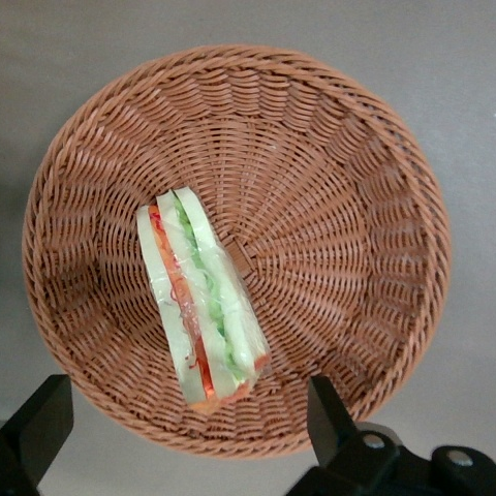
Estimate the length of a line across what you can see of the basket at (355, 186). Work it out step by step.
Actual span ≈ 29.0 cm
Opposite edges: (45, 339), (425, 161)
Span in the image = sqrt((425 - 45)^2 + (339 - 161)^2) = 420 px
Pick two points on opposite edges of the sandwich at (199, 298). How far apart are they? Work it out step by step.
Actual span ≈ 5.3 cm
Opposite edges: (159, 310), (241, 286)
Span in the image = sqrt((241 - 159)^2 + (310 - 286)^2) = 85 px
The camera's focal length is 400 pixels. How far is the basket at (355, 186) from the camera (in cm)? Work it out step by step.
Distance = focal length * actual span / span in the image = 400 * 29.0 / 420 = 27.6 cm
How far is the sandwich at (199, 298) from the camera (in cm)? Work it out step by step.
Distance = focal length * actual span / span in the image = 400 * 5.3 / 85 = 24.9 cm
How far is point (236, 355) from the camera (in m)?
0.222
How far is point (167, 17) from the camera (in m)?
0.294
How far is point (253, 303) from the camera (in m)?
0.320
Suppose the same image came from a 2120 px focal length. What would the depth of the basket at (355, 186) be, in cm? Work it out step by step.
Distance = focal length * actual span / span in the image = 2120 * 29.0 / 420 = 146.4 cm
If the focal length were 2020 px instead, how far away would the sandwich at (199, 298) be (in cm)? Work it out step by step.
Distance = focal length * actual span / span in the image = 2020 * 5.3 / 85 = 126.0 cm
